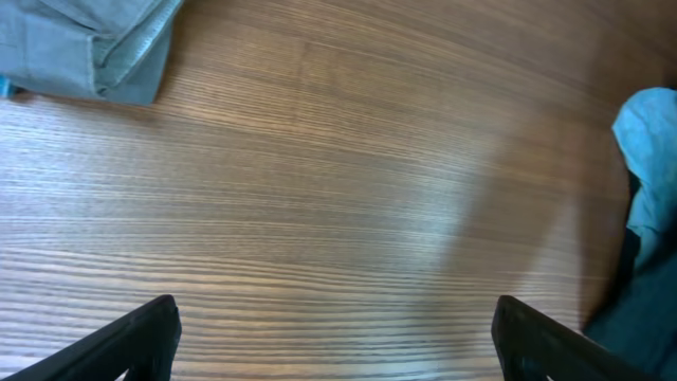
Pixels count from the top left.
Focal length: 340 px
Input: Is it the case that the spot at (473, 183) is closer to the camera than the light blue cloth at (651, 159)? Return a boolean.
Output: true
Input: Which has the larger depth value, the spot at (166, 178) or the spot at (581, 132)?
Output: spot at (581, 132)
Input: does the camera sit more than 100 mm from the spot at (20, 138)
Return a boolean.
Output: true
Input: Between the spot at (496, 77) and the spot at (57, 104), which is at greater depth?
Output: spot at (496, 77)
